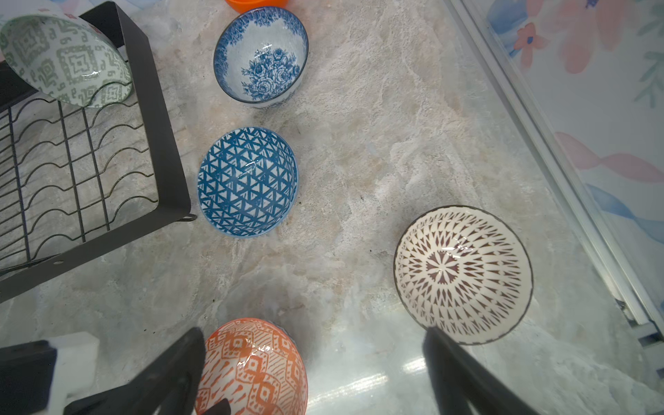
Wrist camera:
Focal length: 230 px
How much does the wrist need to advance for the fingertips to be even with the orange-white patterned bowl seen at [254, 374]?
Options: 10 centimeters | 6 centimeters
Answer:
10 centimeters
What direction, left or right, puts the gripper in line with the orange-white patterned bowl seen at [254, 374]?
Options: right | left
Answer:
left
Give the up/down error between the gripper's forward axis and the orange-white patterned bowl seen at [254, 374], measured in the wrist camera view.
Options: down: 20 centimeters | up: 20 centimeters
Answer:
down: 20 centimeters
